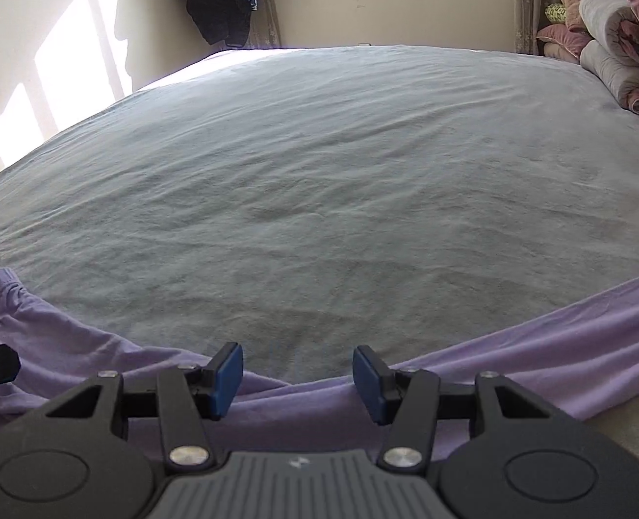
> Does the spot at pixel (372, 117) or the spot at pixel (414, 290) sit farther from the camera?
The spot at pixel (372, 117).
> Which one is less deep in the scene, the spot at pixel (307, 206) or the spot at pixel (557, 314)?
The spot at pixel (557, 314).
> What depth would a depth sensor at the camera report for the spot at pixel (312, 370) (centimetres)?
~19.3 cm.
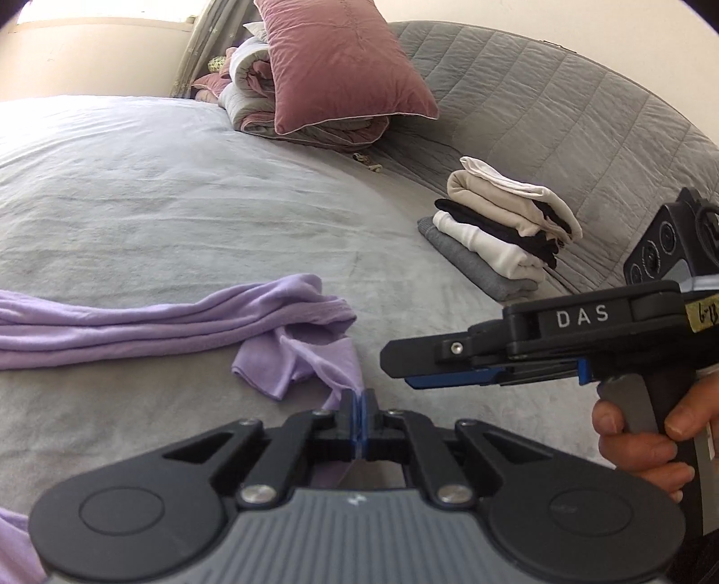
> Does the spot at pixel (403, 391) or the spot at pixel (139, 381) sit farther from the camera?
The spot at pixel (403, 391).
> Which one is less deep in the scene, the spot at pixel (175, 126) or the spot at pixel (249, 481)?
The spot at pixel (249, 481).
> What depth would a depth sensor at the camera report for the spot at pixel (529, 284) (centimetres)?
~50.7 cm.
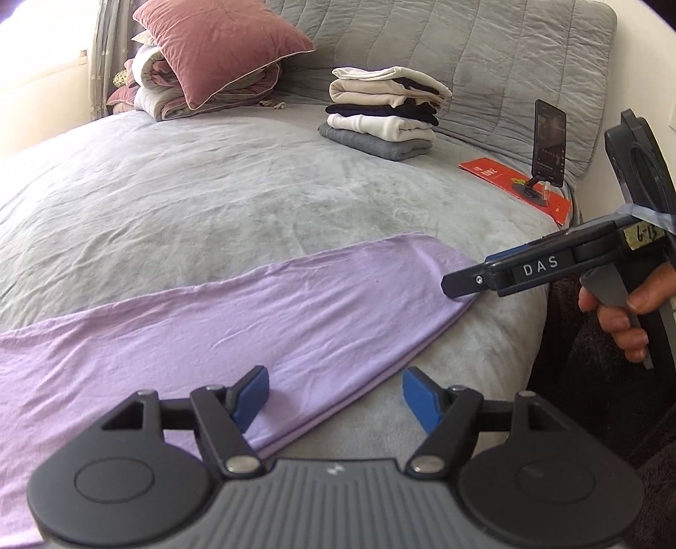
> Does the spot at pixel (473, 177) or the spot at pixel (451, 217) sit farther from the camera?
The spot at pixel (473, 177).
> Which one is less deep in the scene, the spot at pixel (272, 283) or the spot at pixel (151, 232)?
The spot at pixel (272, 283).
> What depth would a depth sensor at the camera report for the spot at pixel (284, 162) (centimetres)?
~45.5 cm.
